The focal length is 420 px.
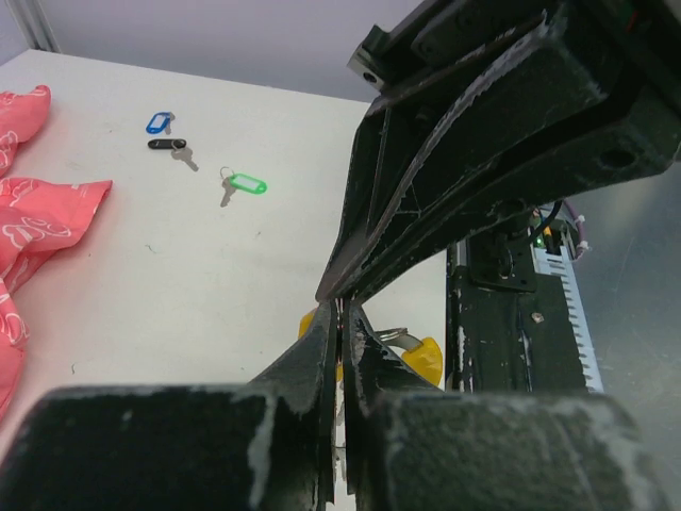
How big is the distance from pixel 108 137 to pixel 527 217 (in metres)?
0.536

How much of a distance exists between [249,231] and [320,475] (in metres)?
0.412

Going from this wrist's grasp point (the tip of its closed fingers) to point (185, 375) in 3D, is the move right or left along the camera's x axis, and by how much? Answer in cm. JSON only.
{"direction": "left", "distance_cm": 13.1}

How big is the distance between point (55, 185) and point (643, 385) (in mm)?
598

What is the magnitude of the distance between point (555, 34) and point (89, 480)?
0.101m

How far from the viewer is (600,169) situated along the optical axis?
10.5 centimetres

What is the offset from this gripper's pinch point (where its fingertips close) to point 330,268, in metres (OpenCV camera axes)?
(-0.004, -0.014, 0.020)

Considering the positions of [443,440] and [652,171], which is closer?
[443,440]

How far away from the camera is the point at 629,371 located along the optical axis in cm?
37.8

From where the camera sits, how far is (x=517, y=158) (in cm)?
11.3

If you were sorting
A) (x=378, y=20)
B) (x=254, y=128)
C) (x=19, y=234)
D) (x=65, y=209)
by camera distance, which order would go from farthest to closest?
(x=378, y=20), (x=254, y=128), (x=65, y=209), (x=19, y=234)

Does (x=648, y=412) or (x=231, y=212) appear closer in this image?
(x=648, y=412)

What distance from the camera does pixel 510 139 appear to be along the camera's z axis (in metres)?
0.107

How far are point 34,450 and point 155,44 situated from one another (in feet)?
2.732

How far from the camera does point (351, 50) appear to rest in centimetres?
66.6

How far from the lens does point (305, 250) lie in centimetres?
44.5

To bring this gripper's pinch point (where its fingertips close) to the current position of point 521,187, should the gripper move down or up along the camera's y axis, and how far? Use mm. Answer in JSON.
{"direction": "up", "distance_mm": 38}

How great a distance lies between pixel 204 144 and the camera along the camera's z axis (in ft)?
1.815

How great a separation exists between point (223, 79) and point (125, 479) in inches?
31.61

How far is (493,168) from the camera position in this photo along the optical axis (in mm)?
118

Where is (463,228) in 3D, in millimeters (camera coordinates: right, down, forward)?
(38, -9, 134)

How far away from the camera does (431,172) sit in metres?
0.122

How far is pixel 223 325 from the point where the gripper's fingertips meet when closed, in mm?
256

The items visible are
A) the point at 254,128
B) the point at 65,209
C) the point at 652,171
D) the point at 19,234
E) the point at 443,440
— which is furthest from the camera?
the point at 254,128

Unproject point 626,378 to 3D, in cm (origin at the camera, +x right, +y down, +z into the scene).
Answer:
(25.3, 11.2, 37.3)

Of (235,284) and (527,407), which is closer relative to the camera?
(527,407)

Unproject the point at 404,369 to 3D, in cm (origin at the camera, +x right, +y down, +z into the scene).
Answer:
(1.2, 2.4, 8.6)
